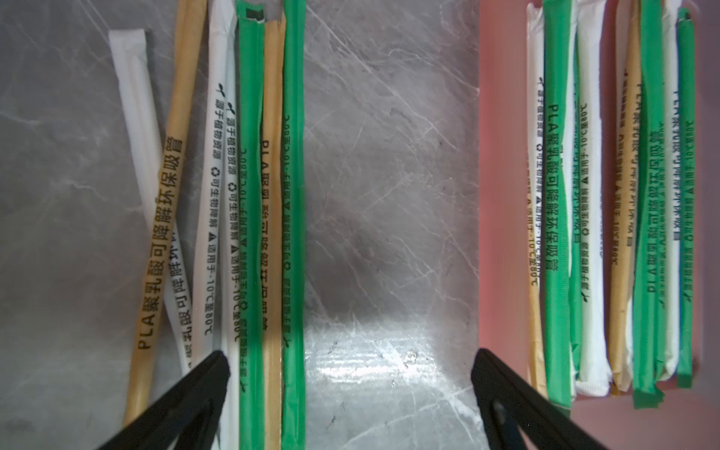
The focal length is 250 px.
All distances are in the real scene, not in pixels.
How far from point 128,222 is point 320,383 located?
0.12m

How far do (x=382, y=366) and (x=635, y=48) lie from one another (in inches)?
9.34

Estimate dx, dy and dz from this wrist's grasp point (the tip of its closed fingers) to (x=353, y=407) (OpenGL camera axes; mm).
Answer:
(0, -46, -45)

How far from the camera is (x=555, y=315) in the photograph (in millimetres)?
148

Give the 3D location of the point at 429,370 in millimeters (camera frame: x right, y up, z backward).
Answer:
(44, -81, -147)

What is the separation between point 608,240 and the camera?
15.8 centimetres

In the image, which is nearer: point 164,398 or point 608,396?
point 164,398

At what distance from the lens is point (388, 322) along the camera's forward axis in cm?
14.3

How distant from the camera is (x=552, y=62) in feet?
0.49

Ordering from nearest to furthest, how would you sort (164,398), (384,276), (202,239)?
(164,398) < (202,239) < (384,276)

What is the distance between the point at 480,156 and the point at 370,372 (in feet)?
0.44

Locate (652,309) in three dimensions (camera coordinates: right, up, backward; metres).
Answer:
(0.183, -0.051, -0.154)

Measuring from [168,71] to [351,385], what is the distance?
0.597ft

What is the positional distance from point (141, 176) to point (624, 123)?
0.28 meters

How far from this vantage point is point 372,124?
14.2 centimetres

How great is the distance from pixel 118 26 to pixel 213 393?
164 mm

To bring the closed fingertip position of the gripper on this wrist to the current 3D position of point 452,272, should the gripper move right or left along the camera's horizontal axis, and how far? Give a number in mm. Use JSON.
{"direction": "right", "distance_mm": 58}

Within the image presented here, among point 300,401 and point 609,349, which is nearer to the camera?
point 300,401

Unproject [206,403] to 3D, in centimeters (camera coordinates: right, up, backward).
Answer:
(-4.6, -5.3, -7.8)

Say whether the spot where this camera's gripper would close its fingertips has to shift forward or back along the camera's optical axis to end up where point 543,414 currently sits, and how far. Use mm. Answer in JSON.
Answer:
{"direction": "back", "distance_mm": 29}

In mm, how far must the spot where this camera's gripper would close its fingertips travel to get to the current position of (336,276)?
50

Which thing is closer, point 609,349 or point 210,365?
point 210,365

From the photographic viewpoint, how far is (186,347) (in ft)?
0.40

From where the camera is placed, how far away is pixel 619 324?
152mm

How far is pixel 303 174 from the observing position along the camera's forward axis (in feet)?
0.45

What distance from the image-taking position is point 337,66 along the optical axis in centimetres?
13.9

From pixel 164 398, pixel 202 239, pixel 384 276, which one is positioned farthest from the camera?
pixel 384 276
